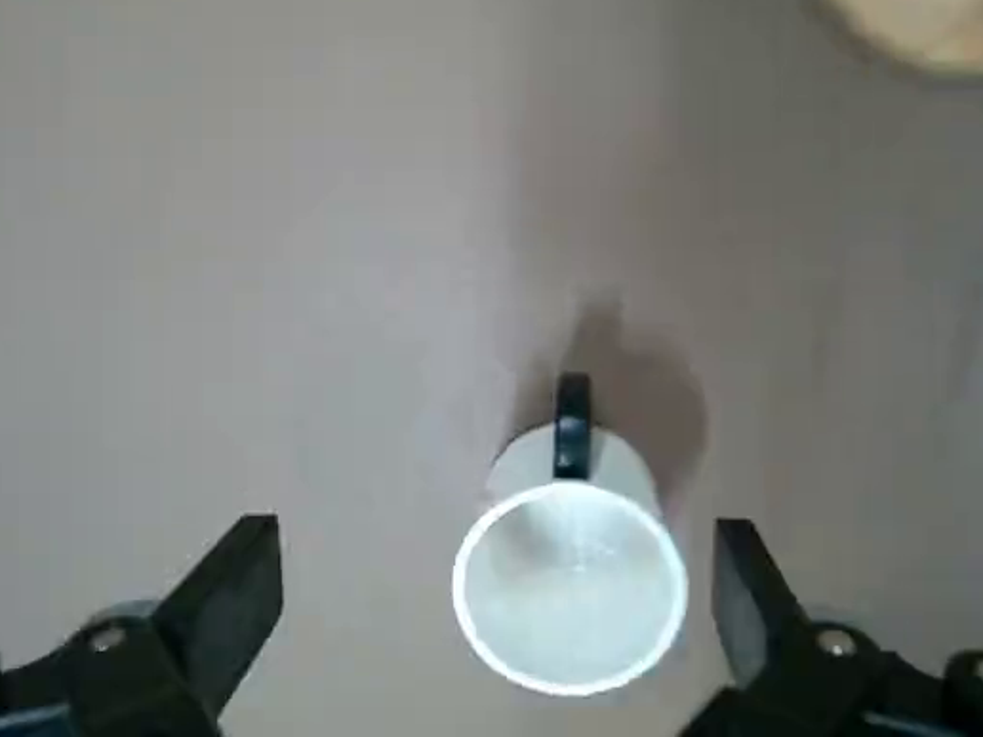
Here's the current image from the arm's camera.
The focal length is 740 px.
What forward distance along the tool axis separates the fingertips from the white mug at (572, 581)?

18.5 cm

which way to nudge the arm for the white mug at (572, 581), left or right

Right

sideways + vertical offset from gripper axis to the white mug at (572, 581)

Right: 2.0 cm / down: 11.4 cm

